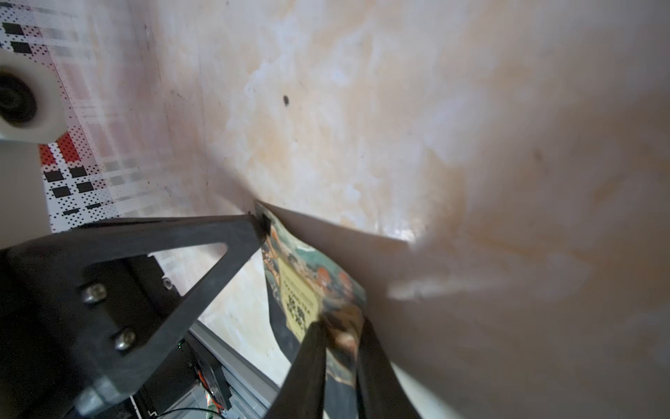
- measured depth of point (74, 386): 0.09 m
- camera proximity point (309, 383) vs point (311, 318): point (309, 383)
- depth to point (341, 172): 0.08 m
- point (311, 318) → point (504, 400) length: 0.07 m
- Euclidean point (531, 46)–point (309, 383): 0.09 m
